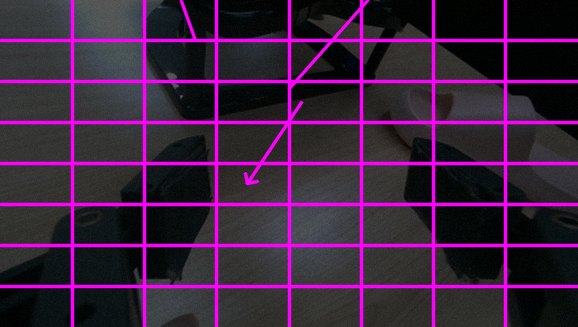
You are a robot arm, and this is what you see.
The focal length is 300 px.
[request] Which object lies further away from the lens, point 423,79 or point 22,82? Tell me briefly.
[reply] My answer is point 423,79.
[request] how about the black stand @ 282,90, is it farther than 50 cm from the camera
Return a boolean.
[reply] false
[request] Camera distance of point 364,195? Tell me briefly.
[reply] Depth: 26.9 cm.
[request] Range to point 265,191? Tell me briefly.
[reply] Its depth is about 24.2 cm.
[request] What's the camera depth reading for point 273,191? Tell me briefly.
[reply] That's 24.4 cm.
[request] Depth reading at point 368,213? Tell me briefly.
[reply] 25.7 cm or so.
